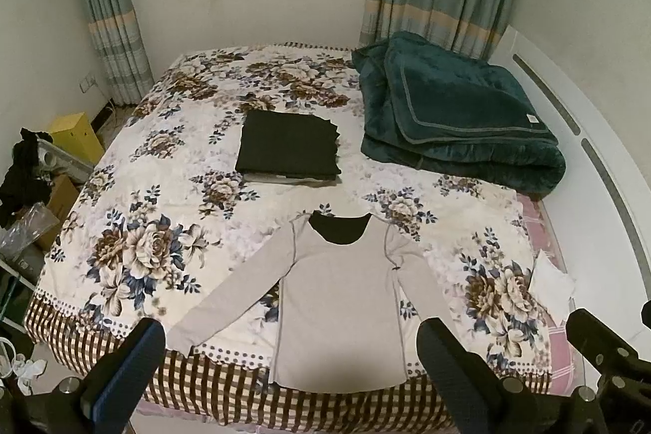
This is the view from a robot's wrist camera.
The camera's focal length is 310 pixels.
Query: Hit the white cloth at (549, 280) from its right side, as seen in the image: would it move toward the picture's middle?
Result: yes
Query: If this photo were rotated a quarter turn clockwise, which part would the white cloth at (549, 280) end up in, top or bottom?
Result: bottom
